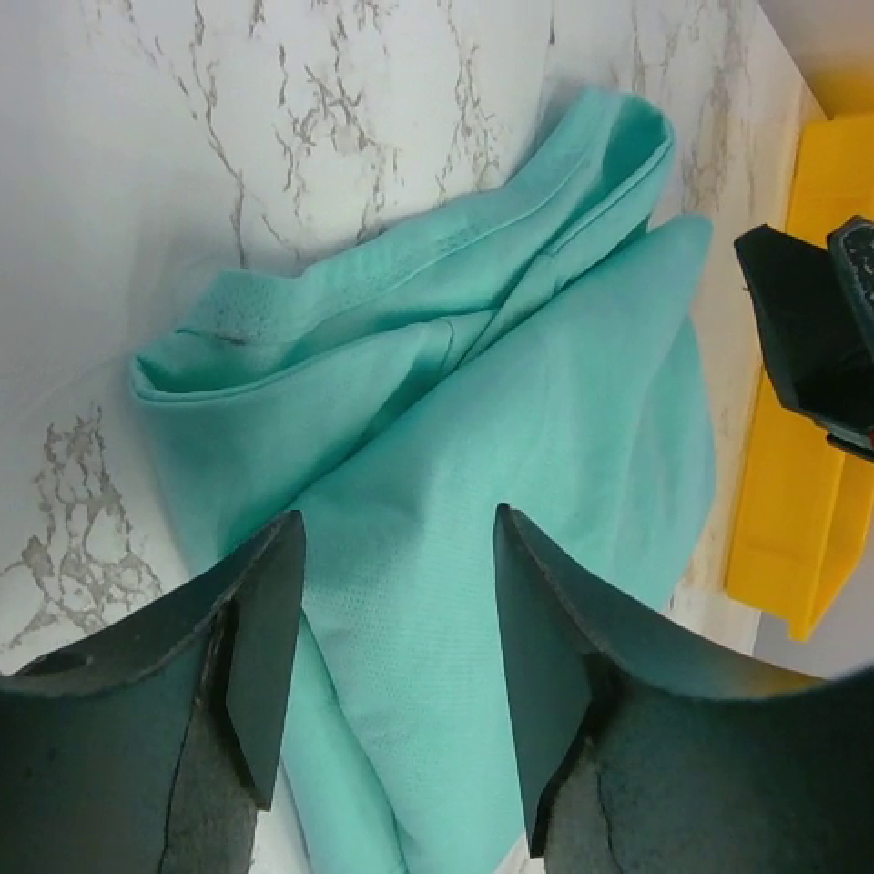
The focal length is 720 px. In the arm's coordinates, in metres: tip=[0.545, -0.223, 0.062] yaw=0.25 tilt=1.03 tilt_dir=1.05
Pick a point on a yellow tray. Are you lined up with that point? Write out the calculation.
Yellow tray: at (807, 492)
Where the gripper would land if lowered vertically: (312, 505)
Offset right in the picture ~ 0.433 m
Offset up in the picture ~ -0.092 m
Picture right, in the arm's axes = (cos(yaw), sin(yaw)) = (cos(0.25), sin(0.25)) = (0.969, 0.247)
Picture up, in the arm's axes = (-sin(yaw), cos(yaw)) = (-0.247, 0.969)
Move = offset right * picture right + offset up * picture up = 0.433 * (0.969, 0.247) + (-0.092) * (-0.247, 0.969) = (0.442, 0.018) m
New position = tip + move = (0.545, -0.223) + (0.442, 0.018) = (0.987, -0.205) m
Distance to move = sqrt(0.442**2 + 0.018**2) = 0.442 m
Lined up (within 0.02 m)? 0.442 >= 0.02, so no
